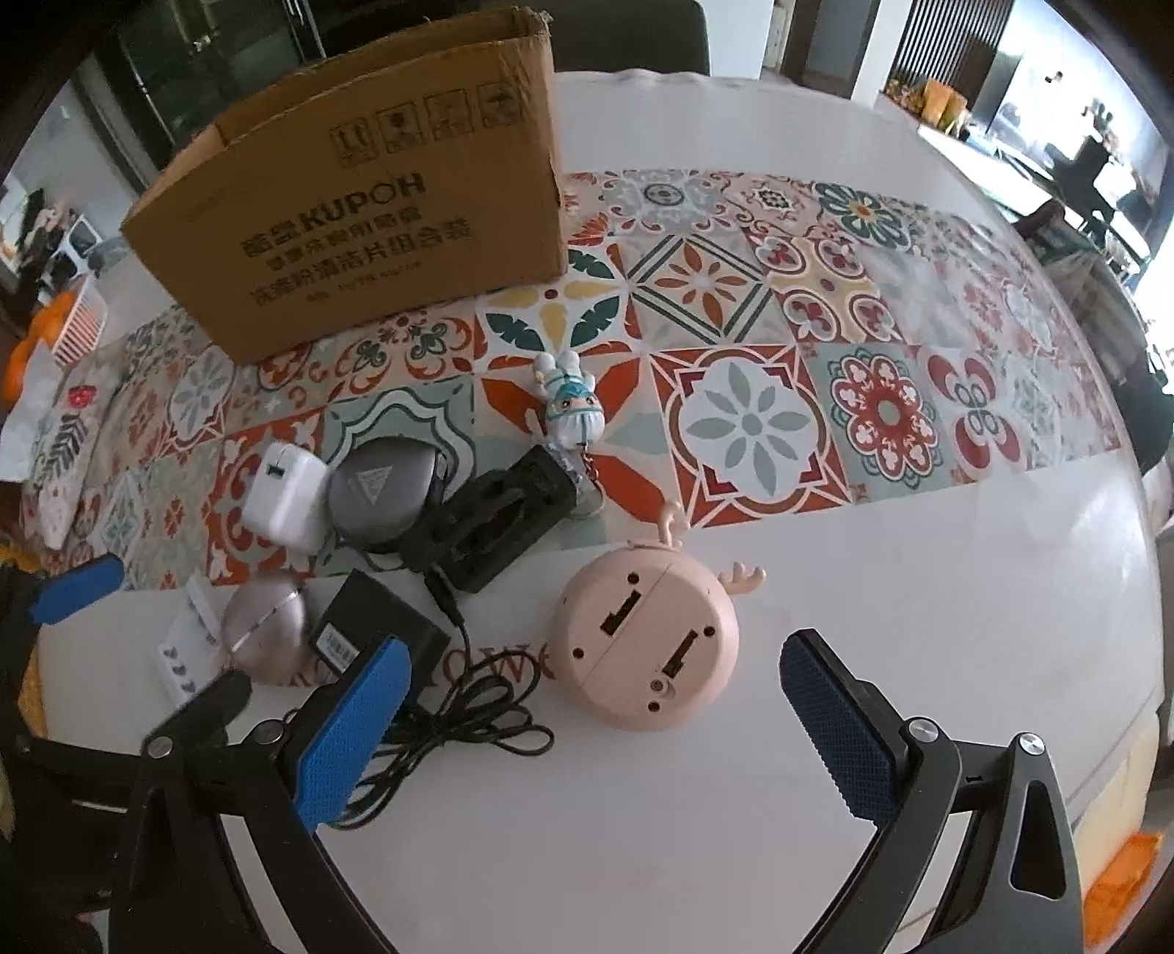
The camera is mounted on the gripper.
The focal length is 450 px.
Query: Suppose the camera sits at the origin with axes x right, y down, z forward. Where, in centimetres, is the pink round gadget?
Result: (1.9, 4.4, 15.6)
Query: Output the position of the small figurine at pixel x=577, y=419 relative to the camera: x, y, z in centimetres, axes x right, y down, z forward.
Result: (-0.7, -3.7, 19.1)
